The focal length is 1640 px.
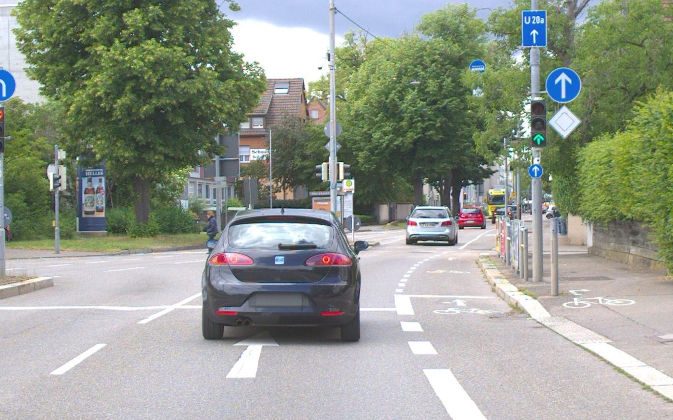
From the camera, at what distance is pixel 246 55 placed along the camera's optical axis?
2760 inches

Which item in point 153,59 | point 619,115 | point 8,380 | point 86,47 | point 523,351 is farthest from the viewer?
point 86,47

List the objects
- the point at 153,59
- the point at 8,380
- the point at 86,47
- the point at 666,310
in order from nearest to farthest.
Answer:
the point at 8,380 → the point at 666,310 → the point at 153,59 → the point at 86,47

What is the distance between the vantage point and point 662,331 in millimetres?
18922

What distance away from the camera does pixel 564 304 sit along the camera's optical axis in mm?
23569

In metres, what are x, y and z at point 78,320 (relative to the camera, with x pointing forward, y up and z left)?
(21.03, -1.41, 3.31)

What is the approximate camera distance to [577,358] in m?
16.5

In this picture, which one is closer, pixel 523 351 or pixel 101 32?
pixel 523 351

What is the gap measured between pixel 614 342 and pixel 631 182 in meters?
16.4

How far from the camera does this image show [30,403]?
12.4 meters

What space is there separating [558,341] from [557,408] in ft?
20.5

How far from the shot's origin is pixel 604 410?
12391 mm

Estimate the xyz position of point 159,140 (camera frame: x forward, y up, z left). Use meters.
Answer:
(65.73, 2.76, 7.09)

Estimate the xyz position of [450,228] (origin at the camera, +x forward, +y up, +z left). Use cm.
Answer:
(6066, -69, -422)

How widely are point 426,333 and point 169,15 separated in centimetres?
4762

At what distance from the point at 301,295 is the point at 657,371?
386cm

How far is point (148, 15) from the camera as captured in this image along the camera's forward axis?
6507cm

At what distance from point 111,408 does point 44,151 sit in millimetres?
61201

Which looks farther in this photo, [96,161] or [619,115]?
[96,161]

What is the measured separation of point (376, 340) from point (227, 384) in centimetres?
465

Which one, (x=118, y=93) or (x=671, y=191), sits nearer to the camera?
(x=671, y=191)

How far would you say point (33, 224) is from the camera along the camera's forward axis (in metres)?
68.4

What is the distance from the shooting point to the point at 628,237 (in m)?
38.7
